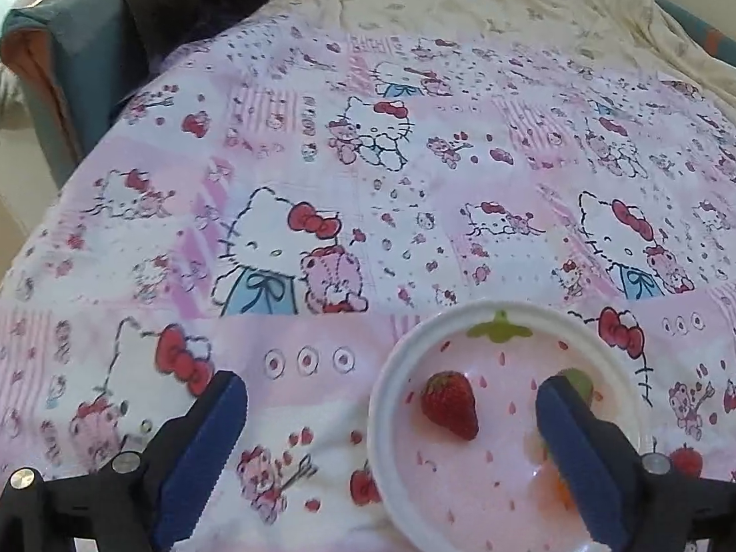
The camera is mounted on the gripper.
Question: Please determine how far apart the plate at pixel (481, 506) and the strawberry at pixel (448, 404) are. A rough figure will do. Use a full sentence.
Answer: The strawberry at pixel (448, 404) lies at a distance from the plate at pixel (481, 506) of about 7cm.

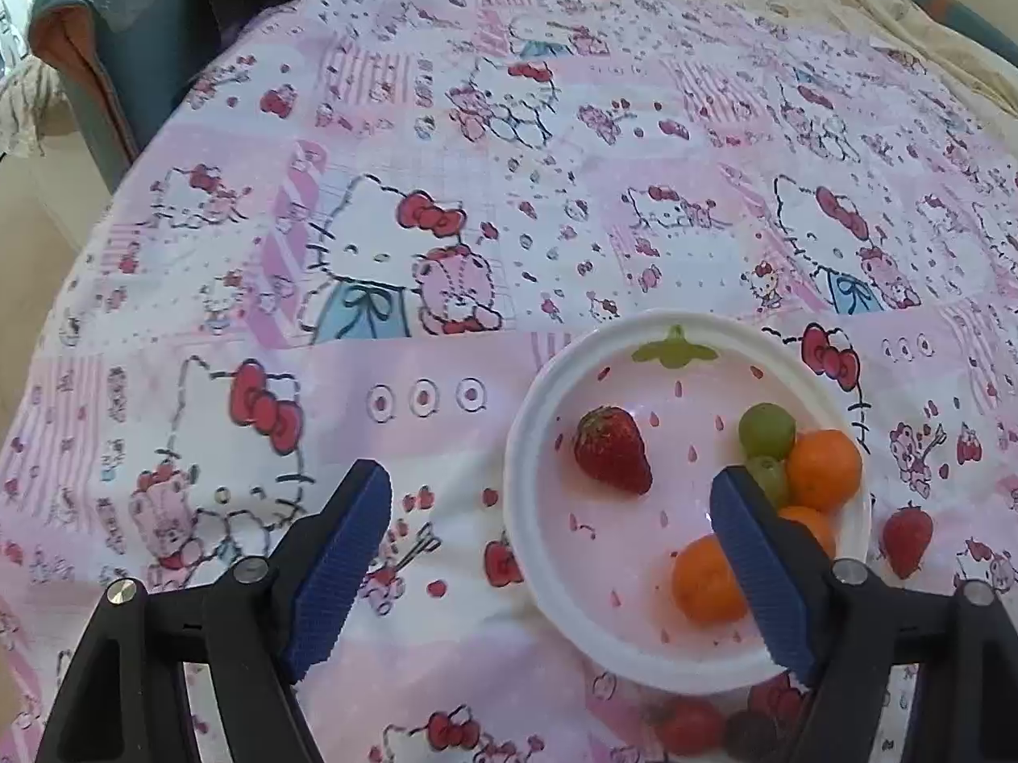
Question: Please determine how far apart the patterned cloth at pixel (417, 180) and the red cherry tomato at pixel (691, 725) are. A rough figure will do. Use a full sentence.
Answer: The red cherry tomato at pixel (691, 725) lies at a distance from the patterned cloth at pixel (417, 180) of about 34cm.

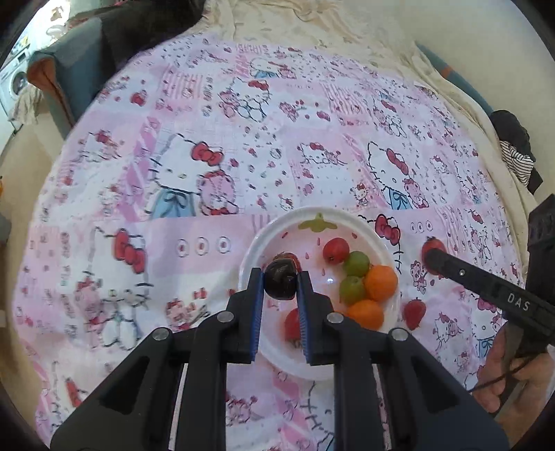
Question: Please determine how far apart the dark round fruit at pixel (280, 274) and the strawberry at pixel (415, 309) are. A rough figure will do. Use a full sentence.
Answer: The strawberry at pixel (415, 309) lies at a distance from the dark round fruit at pixel (280, 274) of about 22cm.

